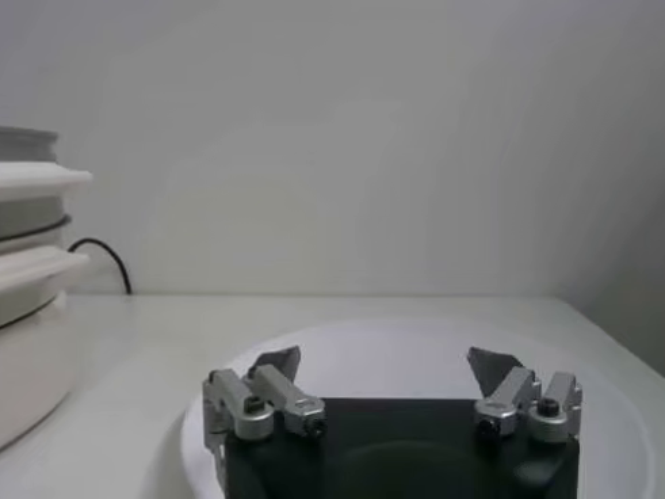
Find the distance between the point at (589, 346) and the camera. 46.3 cm
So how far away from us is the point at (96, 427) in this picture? 35.4 cm
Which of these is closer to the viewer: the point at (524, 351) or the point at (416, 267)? the point at (524, 351)
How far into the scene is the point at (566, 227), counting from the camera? 60.0 cm
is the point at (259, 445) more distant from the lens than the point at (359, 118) no
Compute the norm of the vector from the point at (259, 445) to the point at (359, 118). 51.1 cm
